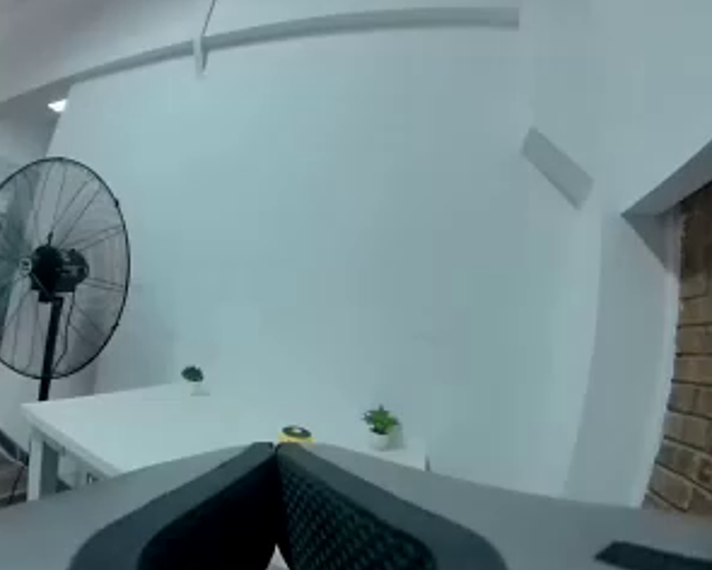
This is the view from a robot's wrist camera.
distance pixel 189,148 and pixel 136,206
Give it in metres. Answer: Approx. 0.316 m
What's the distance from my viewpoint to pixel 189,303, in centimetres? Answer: Approx. 111.5 cm
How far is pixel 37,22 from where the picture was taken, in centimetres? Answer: Approx. 164.2 cm
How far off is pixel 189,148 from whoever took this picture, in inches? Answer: Approx. 47.4 in
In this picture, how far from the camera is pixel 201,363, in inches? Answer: Approx. 42.4 in
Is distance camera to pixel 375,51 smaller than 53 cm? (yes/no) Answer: No
